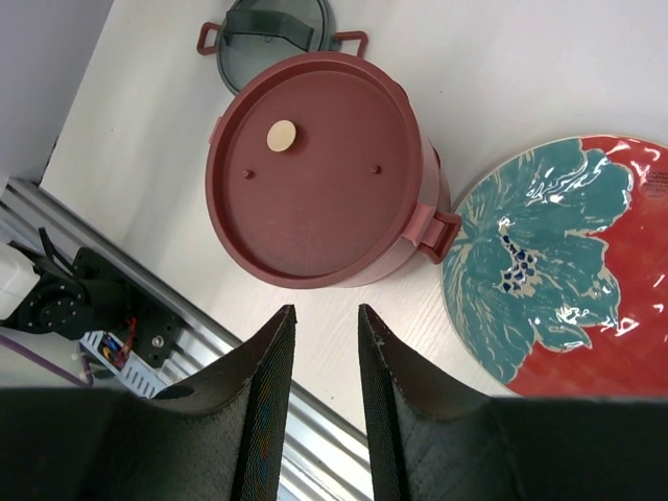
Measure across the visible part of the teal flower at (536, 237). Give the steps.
Physical size ~ 17.4 cm
Opposite edges: (523, 361), (546, 145)
Size in pixels = sqrt((546 - 523)**2 + (361 - 145)**2) = 217 px
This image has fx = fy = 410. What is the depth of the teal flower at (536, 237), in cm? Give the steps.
Distance = focal length * physical size / size in pixels = 410 * 17.4 / 217 = 32.9 cm
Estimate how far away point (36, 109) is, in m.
0.60
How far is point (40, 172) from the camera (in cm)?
65.0
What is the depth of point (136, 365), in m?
0.51
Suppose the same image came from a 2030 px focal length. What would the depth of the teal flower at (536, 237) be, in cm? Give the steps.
Distance = focal length * physical size / size in pixels = 2030 * 17.4 / 217 = 162.8 cm
